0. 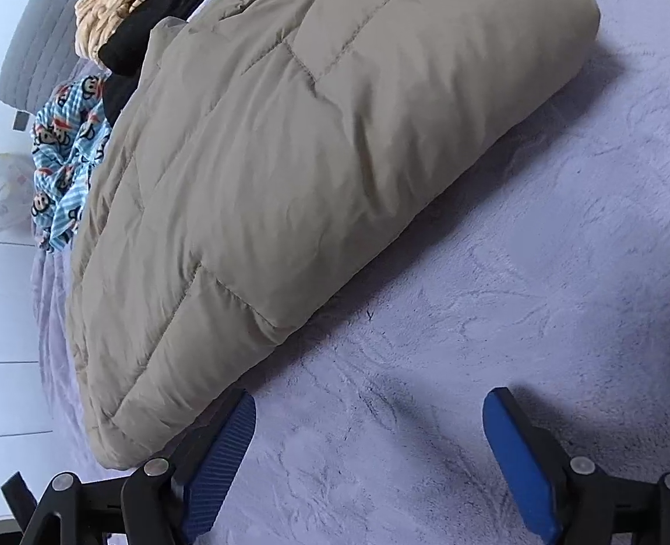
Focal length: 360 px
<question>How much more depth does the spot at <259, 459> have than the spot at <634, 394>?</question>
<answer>12.3 cm.</answer>
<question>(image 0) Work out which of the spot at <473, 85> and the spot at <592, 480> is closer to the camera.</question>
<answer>The spot at <592, 480>.</answer>
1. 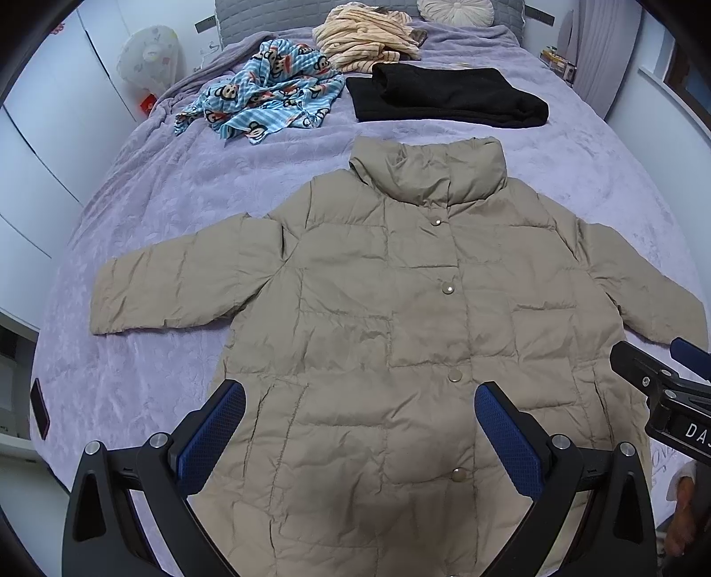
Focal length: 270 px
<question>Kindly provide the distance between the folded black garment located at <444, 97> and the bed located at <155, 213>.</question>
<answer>68.1 cm.</answer>
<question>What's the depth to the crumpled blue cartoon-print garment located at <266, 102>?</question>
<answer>51.9 cm.</answer>
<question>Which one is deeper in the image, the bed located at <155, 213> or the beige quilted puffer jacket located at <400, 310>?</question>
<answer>The bed.</answer>
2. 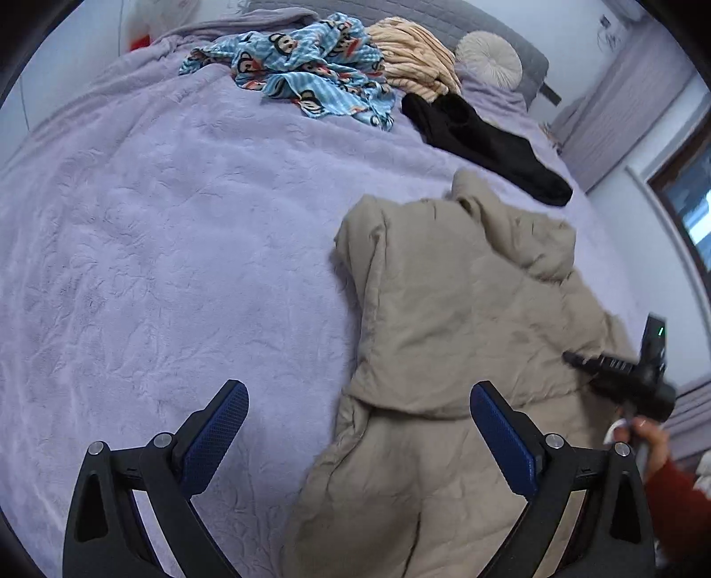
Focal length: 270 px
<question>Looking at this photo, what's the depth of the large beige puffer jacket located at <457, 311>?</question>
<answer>22.2 cm.</answer>
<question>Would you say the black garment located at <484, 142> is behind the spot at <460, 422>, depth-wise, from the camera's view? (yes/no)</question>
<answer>Yes.</answer>
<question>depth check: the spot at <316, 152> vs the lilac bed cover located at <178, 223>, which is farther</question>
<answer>The spot at <316, 152>.</answer>
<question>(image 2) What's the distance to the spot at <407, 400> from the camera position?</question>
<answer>16.9 cm.</answer>
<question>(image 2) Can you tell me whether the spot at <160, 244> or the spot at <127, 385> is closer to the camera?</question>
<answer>The spot at <127, 385>.</answer>
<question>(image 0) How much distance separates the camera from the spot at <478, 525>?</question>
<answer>11.1 cm.</answer>
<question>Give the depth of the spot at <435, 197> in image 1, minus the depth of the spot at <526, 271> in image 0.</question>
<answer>23.2 cm.</answer>
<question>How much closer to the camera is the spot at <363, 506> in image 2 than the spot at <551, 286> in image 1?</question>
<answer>13.4 cm.</answer>
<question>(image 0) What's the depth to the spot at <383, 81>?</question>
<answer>10.6 cm.</answer>
